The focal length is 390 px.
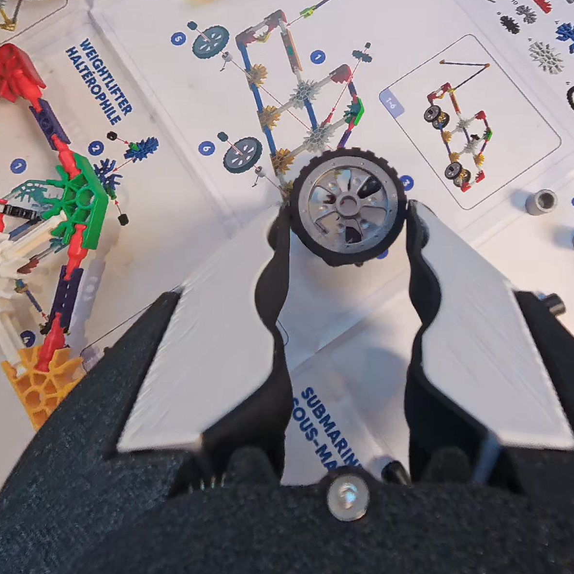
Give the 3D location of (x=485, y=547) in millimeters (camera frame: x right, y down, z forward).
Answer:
(25, 31, 47)

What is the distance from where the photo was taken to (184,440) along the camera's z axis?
6.9cm

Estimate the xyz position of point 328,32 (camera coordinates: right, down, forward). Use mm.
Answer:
(20, -117, 165)

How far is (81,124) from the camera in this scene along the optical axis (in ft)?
0.603

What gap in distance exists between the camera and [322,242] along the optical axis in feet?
0.478

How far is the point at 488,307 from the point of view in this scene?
8.2cm

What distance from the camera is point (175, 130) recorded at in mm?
175

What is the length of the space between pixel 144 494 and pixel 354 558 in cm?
3.1

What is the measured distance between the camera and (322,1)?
16.6 cm

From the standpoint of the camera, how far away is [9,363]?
0.169m

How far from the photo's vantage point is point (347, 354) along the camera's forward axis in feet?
0.513

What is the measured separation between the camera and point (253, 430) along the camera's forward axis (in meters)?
0.073

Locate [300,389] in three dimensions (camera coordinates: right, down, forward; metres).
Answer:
(0.008, 0.039, 0.159)
